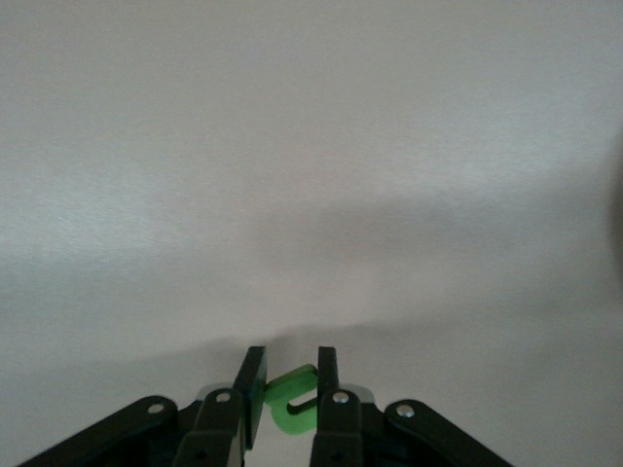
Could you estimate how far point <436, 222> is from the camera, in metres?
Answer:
0.196 metres.
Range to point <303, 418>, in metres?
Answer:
I'd say 0.151 metres.
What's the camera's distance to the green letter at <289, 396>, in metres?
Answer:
0.151 metres or so.
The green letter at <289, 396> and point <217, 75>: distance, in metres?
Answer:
The distance is about 0.154 metres.
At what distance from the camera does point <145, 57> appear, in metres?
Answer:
0.185 metres.
